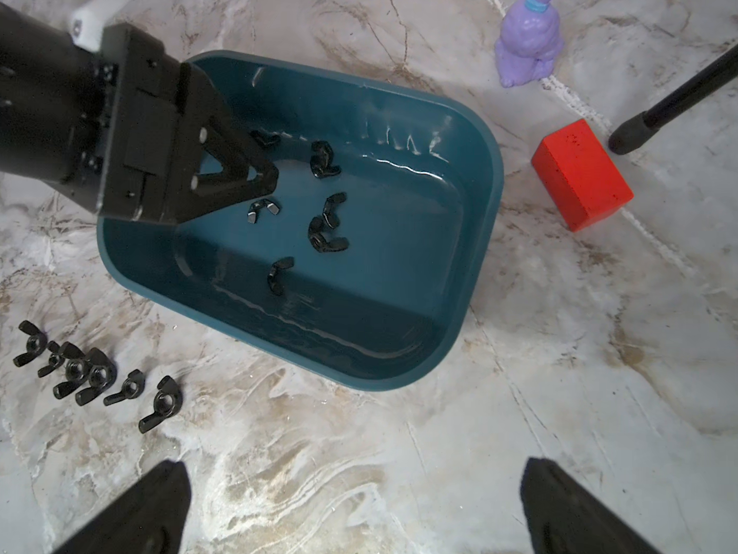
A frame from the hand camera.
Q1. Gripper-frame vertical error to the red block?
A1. 3.8 cm up.

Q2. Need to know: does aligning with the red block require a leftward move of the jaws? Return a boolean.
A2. False

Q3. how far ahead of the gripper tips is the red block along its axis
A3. 16.0 cm.

